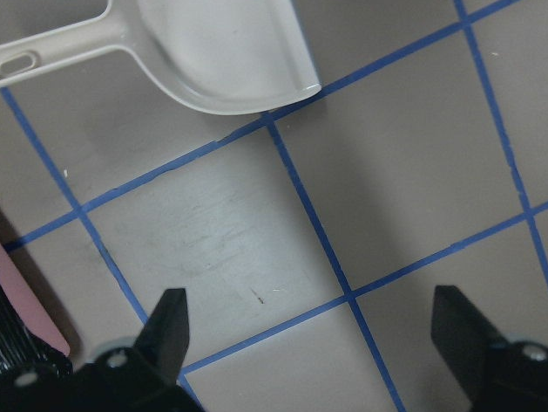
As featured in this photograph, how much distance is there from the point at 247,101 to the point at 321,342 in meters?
0.296

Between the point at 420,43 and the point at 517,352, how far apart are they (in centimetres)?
43.3

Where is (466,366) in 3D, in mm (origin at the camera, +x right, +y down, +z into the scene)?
(53, 44, 111)

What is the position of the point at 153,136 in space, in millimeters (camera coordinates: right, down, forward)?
(-135, -78, 452)

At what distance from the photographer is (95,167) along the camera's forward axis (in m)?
0.453

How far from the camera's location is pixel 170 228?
0.465 meters

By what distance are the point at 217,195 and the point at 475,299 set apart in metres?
0.340

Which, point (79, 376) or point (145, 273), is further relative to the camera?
point (145, 273)

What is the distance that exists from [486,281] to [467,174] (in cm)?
13.5

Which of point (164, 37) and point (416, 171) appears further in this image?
point (416, 171)

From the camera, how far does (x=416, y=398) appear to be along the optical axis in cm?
50.6

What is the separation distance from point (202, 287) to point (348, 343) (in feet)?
0.622

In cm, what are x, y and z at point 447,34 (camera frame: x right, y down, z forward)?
(19.6, -19.4, 45.5)

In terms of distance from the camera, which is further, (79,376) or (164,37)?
(164,37)

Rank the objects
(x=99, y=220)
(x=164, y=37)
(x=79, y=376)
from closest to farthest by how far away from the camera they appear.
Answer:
(x=79, y=376)
(x=164, y=37)
(x=99, y=220)

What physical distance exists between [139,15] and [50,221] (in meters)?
0.247

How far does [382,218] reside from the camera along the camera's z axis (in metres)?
0.476

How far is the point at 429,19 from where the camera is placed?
0.453m

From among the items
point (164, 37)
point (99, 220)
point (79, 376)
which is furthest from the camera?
point (99, 220)

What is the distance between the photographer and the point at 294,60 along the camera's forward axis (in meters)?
0.433

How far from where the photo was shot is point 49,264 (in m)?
0.463

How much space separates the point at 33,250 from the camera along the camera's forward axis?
1.508 ft

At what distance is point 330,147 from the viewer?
46.3 cm
